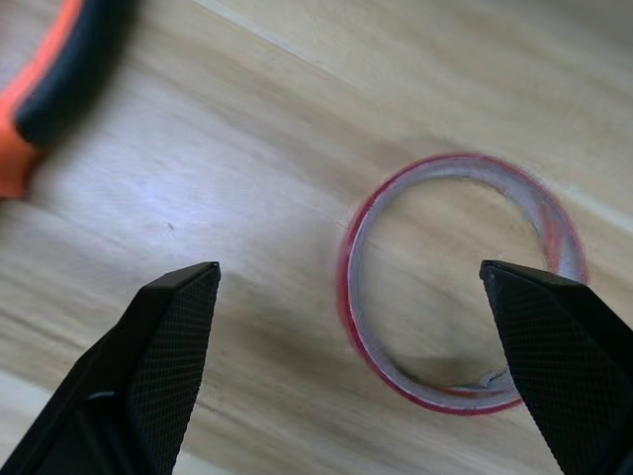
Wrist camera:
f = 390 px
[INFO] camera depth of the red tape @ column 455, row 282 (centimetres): 13.5
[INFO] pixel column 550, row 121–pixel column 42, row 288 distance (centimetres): 18.3
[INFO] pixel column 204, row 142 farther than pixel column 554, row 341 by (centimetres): 5.5
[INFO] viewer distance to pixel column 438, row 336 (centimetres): 13.3
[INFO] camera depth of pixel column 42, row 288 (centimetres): 11.7
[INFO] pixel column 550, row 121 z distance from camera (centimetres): 14.6
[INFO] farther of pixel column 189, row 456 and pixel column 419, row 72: pixel column 419, row 72
